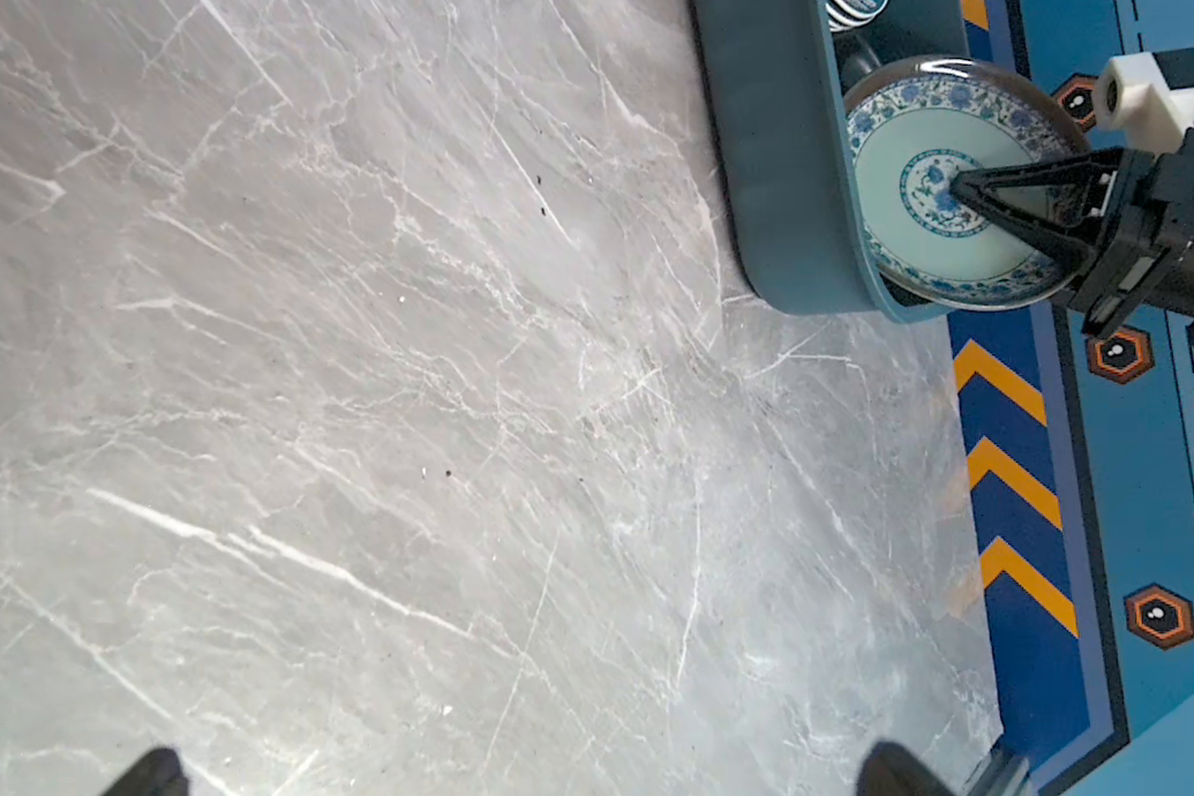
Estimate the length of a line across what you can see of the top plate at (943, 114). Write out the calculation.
Actual span: about 13.0 cm
Edges: (941, 301), (976, 61)
Span in the image = sqrt((976 - 941)^2 + (301 - 61)^2) = 243 px
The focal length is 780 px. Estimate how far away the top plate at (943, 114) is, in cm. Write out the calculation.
Depth = focal length * actual span / span in the image = 780 * 13.0 / 243 = 41.7 cm
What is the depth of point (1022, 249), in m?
0.427
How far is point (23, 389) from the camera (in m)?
0.171
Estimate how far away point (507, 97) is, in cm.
29.7
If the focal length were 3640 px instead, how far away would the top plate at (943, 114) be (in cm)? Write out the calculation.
Depth = focal length * actual span / span in the image = 3640 * 13.0 / 243 = 194.7 cm
